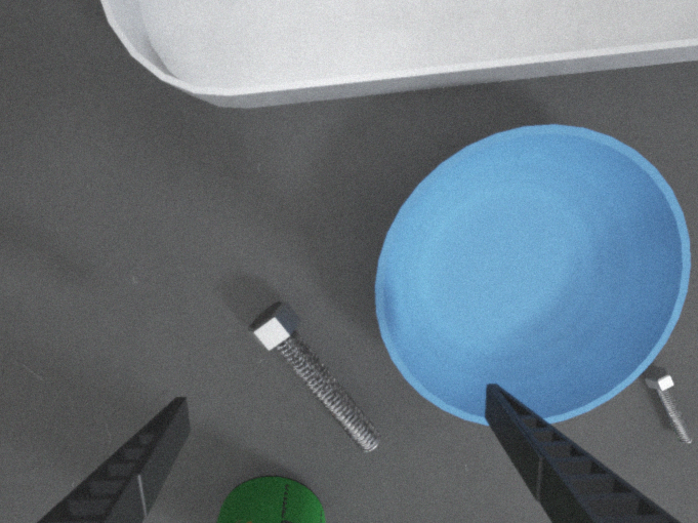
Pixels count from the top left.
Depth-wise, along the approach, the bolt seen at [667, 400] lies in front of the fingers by 42 mm.
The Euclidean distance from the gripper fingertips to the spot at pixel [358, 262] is 63 mm.
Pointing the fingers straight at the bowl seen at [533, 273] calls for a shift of 87 mm right and 36 mm up.
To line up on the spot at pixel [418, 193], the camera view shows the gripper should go up.
